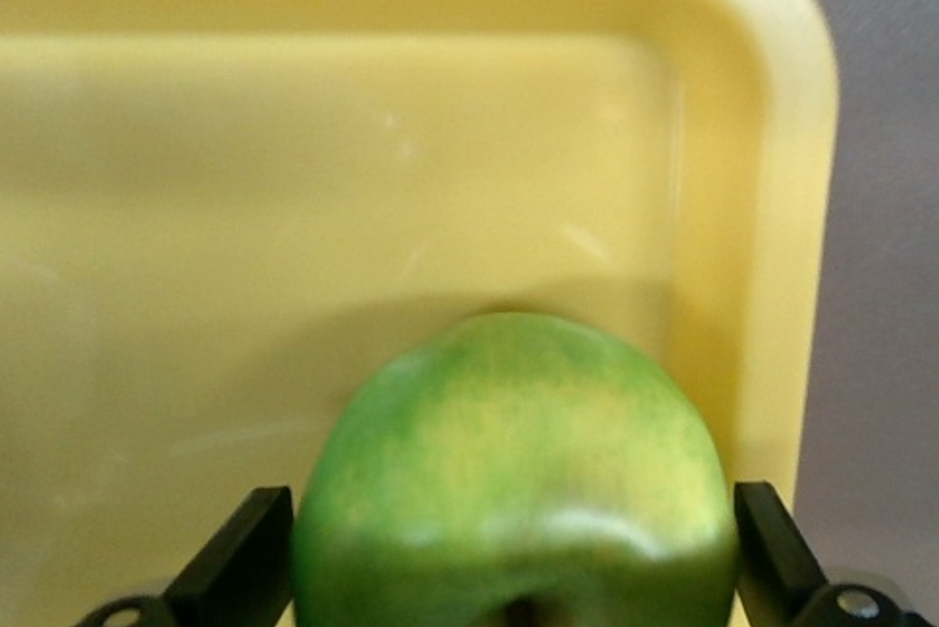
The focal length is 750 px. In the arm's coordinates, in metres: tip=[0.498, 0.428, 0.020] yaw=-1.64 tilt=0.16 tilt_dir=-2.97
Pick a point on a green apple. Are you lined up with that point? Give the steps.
Green apple: pixel (517, 516)
Going straight down, the gripper lands at: (514, 498)
Gap right in the image ≈ 0.002 m
Gap up in the image ≈ 0.030 m (measured in the arm's xy plane; from this camera angle, the point appears below the landing spot)
Image right, in the arm's axes = (cos(yaw), sin(yaw)) = (cos(-1.64), sin(-1.64)) = (-0.069, -0.998)
Image up, in the arm's axes = (-sin(yaw), cos(yaw)) = (0.998, -0.069)
Move = gap right · image right + gap up · image up = 0.002 · (-0.069, -0.998) + 0.030 · (0.998, -0.069) = (0.030, -0.004) m
New position = tip + move = (0.498, 0.428) + (0.030, -0.004) = (0.528, 0.424) m
Distance to move = √(0.030² + (-0.004)²) = 0.030 m
Lined up (within 0.02 m)? 0.030 ≥ 0.02, so no
